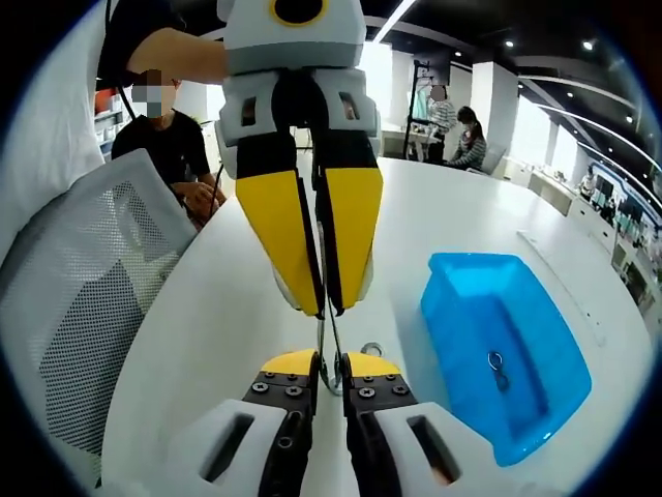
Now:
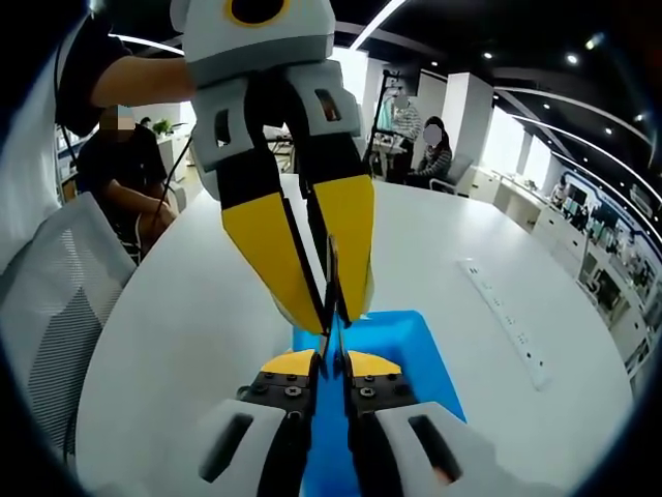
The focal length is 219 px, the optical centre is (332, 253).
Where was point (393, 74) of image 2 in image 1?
[423, 64]
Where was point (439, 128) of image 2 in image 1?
[471, 118]
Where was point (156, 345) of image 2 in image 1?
[237, 309]
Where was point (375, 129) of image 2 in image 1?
[411, 119]
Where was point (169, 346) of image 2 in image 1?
[256, 308]
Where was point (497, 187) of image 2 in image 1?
[529, 178]
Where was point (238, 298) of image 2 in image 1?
hidden
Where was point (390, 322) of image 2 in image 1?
[498, 266]
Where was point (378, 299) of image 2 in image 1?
hidden
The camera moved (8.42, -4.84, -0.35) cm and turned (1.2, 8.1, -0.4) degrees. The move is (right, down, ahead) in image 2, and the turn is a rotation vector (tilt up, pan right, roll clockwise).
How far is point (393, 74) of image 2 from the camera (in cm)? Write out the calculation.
Match in image 1: (423, 64)
Lens distortion: too large to triangulate
Depth by eye ≈ 132.8 cm
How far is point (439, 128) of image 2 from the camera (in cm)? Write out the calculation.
Match in image 1: (471, 118)
Lens distortion: too large to triangulate
Depth by eye ≈ 164.5 cm
